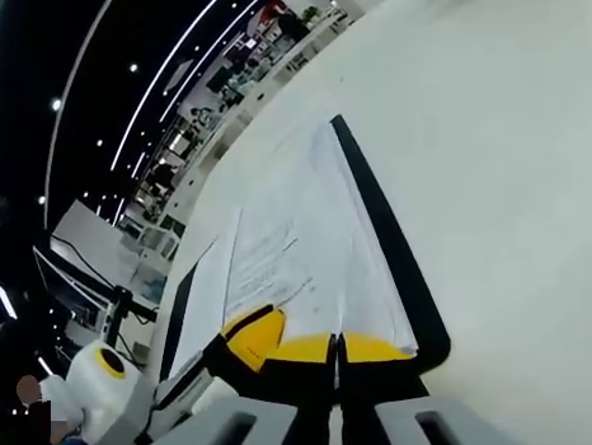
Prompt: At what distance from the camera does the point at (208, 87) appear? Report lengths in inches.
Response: Approximately 203.6 in

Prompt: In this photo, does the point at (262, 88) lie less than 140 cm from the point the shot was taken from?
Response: No

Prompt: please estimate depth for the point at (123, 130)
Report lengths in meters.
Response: Approximately 4.642 m

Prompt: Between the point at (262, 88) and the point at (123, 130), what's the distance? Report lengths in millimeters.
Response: Approximately 4277 mm

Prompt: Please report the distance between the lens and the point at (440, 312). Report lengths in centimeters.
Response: Approximately 11.0 cm

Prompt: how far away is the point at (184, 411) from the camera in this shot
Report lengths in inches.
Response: Approximately 4.9 in

